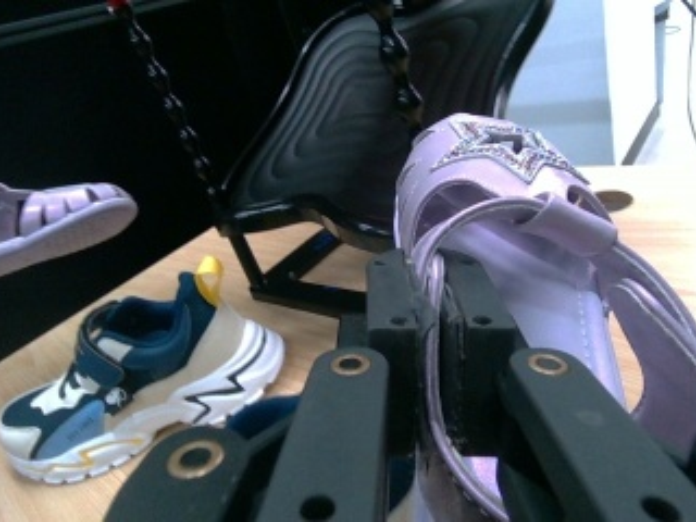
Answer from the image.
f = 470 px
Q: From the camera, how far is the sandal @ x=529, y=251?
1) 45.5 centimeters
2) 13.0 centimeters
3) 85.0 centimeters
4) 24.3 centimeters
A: 2) 13.0 centimeters
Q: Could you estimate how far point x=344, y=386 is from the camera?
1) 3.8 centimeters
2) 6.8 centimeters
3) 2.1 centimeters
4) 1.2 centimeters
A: 2) 6.8 centimeters
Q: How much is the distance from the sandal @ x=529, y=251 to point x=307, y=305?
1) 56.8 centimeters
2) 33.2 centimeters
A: 2) 33.2 centimeters
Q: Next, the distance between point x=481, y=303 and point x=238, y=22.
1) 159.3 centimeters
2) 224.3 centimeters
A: 1) 159.3 centimeters
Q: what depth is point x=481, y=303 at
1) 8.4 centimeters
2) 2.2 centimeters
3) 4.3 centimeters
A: 1) 8.4 centimeters
